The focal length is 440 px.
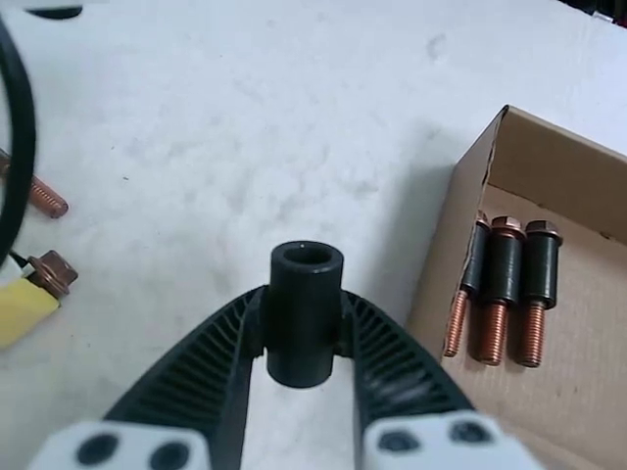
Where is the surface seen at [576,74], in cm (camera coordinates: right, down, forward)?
(18.4, -11.7, 32.2)

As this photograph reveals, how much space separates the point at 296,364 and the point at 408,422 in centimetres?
5.2

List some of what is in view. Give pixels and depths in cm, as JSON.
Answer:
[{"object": "cardboard box", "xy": [470, 196], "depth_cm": 20.4}]

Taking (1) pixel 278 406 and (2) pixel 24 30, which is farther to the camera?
(2) pixel 24 30

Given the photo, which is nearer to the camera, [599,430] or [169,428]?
[169,428]

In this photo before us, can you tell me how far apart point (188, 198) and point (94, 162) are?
0.049 metres

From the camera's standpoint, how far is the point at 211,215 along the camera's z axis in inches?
8.41

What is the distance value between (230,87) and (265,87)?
20 mm

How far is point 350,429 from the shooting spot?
0.594 feet

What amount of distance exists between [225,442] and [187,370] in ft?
0.061

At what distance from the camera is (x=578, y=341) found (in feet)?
0.715

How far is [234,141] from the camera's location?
0.237m

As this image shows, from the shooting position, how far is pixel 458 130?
10.67 inches

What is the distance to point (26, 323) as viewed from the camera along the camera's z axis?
16.9 cm

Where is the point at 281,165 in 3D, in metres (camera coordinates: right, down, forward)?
(-0.022, -0.037, 0.235)

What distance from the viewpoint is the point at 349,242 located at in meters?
0.221

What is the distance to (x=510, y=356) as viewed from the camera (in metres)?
0.207
